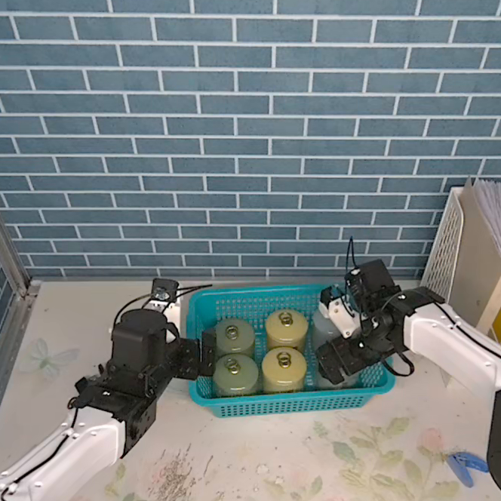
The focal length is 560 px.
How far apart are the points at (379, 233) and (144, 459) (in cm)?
65.7
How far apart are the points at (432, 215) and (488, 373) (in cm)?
62.3
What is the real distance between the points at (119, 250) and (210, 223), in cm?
22.0
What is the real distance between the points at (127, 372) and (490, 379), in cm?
41.4
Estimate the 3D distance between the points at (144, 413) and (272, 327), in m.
0.431
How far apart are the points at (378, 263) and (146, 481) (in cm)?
52.4
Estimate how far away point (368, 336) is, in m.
0.833
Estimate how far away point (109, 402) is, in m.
0.641
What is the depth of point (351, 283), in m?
0.832
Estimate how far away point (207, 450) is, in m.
0.976
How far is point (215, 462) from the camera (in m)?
0.957
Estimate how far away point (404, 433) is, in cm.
99.5
